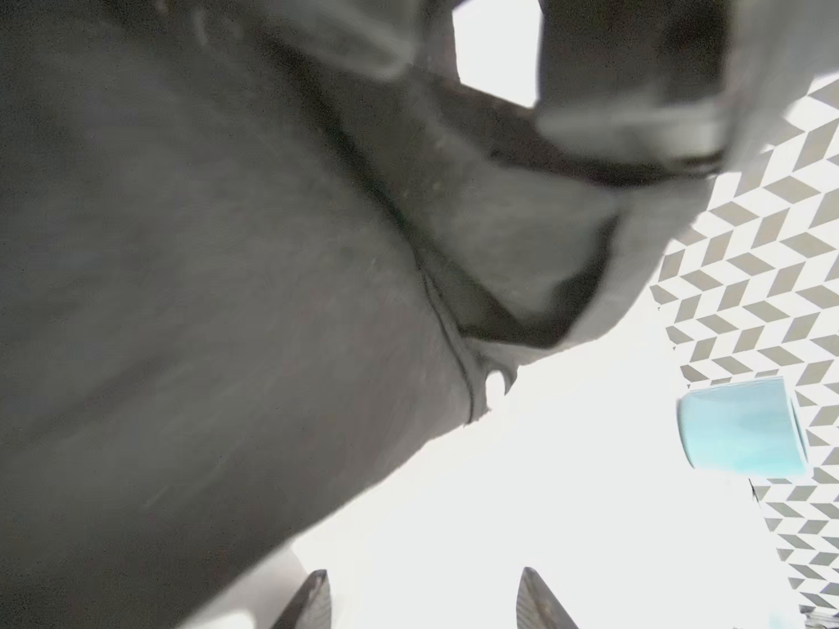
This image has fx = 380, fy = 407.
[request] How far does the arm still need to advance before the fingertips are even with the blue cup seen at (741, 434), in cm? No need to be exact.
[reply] 18 cm
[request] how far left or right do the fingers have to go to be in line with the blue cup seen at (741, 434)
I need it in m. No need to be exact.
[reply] 0.29 m to the right
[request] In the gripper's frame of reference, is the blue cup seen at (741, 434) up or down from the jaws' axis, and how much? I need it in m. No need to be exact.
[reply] 0.11 m down
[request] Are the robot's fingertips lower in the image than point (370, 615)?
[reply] no
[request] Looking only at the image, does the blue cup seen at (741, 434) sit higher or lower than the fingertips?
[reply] higher
